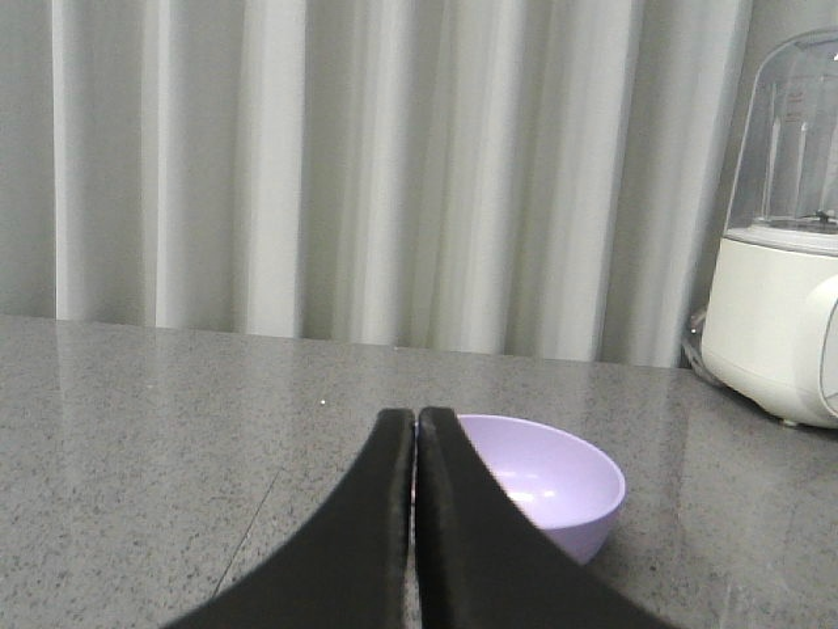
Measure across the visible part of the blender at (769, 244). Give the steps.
Actual size ≈ 35.8 cm
Edge pixels: (769, 55), (769, 410)
Apparent size = 410 − 55 = 355 px
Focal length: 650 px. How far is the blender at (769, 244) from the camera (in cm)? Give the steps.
Distance = focal length × actual size / apparent size = 650 × 35.8 / 355 = 65.5 cm
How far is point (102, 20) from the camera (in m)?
0.773
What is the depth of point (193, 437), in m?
0.507
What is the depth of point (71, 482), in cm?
42.7
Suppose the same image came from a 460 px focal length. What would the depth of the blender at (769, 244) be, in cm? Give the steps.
Distance = focal length × actual size / apparent size = 460 × 35.8 / 355 = 46.4 cm
